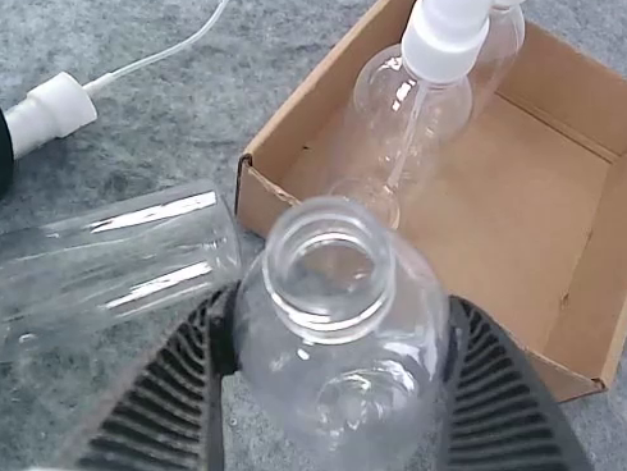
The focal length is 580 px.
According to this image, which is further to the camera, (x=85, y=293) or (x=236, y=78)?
(x=236, y=78)

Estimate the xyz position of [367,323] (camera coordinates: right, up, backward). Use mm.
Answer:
(11, -17, -113)

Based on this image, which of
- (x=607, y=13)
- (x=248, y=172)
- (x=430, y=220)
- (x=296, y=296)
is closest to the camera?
(x=296, y=296)

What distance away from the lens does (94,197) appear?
0.834 feet

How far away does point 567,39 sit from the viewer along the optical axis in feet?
1.191

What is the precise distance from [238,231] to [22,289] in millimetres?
86

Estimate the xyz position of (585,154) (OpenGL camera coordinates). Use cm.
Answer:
(15.4, 4.6, -31.7)

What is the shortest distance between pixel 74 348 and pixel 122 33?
163mm

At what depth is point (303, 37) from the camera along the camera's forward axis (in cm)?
32.2

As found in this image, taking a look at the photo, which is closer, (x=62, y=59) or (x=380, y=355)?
(x=380, y=355)

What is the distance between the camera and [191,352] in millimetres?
107

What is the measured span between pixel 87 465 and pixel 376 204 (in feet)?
0.687

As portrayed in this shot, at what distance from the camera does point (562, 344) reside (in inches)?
9.89

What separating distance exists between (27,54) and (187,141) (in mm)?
87

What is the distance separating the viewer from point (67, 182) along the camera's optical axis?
0.839 feet

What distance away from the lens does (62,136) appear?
10.03 inches

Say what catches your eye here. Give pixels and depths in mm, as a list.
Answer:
- open bottle (334,375): 117 mm

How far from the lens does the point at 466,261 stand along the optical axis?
10.93 inches
